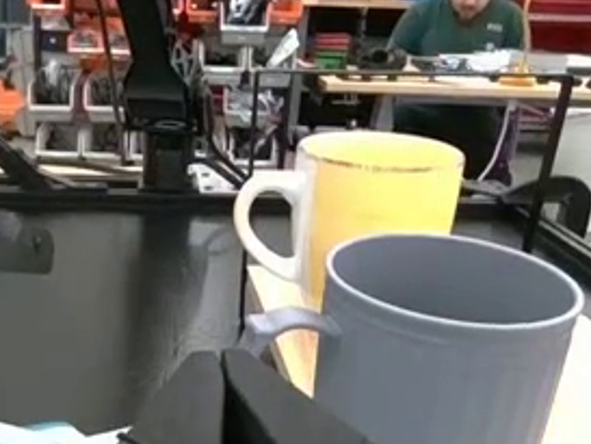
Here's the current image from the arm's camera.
Let me know the depth of point (94,334).

~18.1 inches

Camera-to-point (191,336) range?

~18.6 inches

Is point (421,150) nearer than 26 inches to the camera or not? Return a boolean.

True

Figure out whether point (237,113) or point (379,375) is nearer the camera.

Point (379,375)

Does point (561,302) appear deeper in the image than point (563,399)? Return a boolean.

False

